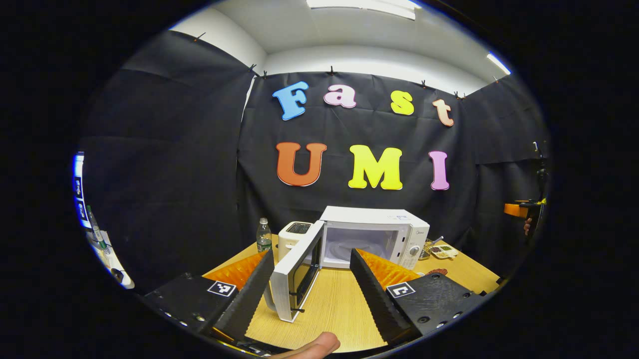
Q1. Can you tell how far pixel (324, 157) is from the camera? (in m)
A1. Roughly 0.906 metres from the viewpoint.

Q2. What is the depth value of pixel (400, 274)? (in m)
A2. Around 0.085 metres.

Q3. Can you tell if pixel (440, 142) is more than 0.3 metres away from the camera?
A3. Yes

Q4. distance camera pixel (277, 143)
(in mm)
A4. Pixel (277, 143) sits about 927 millimetres away.

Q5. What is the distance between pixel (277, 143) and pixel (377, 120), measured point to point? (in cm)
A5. I get 63.8 centimetres.

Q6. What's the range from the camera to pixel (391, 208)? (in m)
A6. I'd estimate 0.857 metres.

